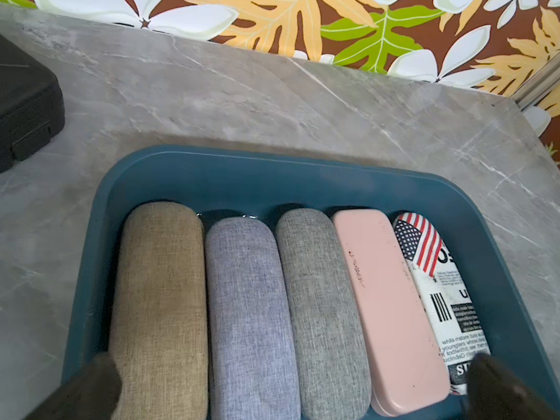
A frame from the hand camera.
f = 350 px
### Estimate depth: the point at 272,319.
about 0.268m

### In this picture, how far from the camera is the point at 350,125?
about 0.463m

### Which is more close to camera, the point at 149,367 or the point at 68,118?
the point at 149,367

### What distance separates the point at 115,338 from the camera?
about 0.232m

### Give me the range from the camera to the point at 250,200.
about 0.323m

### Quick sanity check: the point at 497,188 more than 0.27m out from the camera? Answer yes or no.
yes

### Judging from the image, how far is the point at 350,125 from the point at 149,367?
about 0.352m

